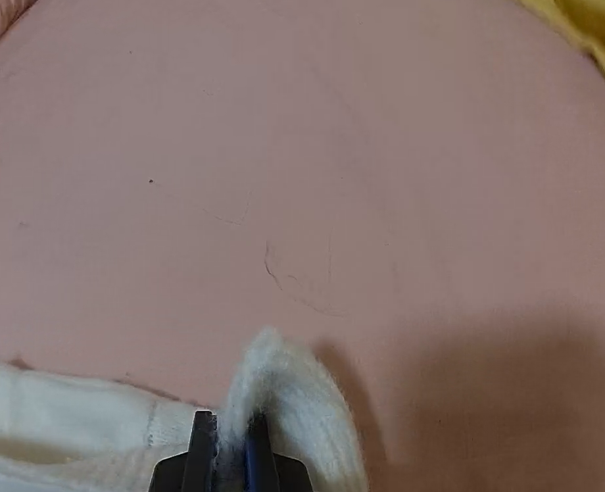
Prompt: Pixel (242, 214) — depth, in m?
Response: about 0.174 m

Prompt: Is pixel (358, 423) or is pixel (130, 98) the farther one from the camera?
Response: pixel (130, 98)

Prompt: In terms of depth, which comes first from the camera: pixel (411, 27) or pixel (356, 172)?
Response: pixel (356, 172)

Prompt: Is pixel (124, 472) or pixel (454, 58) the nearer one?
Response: pixel (124, 472)

